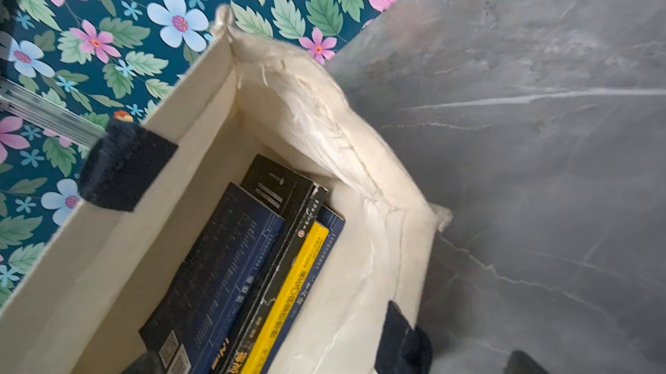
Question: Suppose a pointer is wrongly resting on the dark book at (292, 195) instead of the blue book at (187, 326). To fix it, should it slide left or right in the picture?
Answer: Left

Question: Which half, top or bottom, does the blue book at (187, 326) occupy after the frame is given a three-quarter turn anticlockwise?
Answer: Top

